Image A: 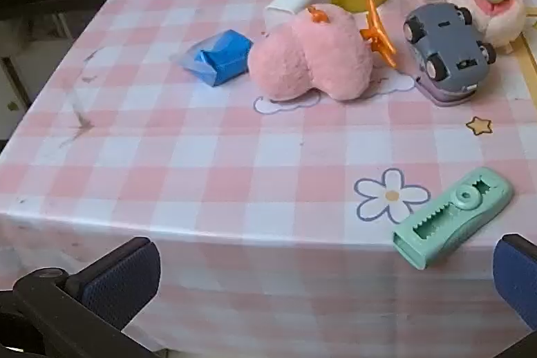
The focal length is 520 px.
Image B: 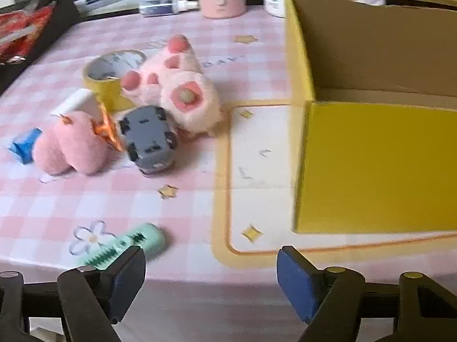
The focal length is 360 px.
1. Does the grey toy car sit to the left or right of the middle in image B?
left
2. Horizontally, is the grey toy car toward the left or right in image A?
right
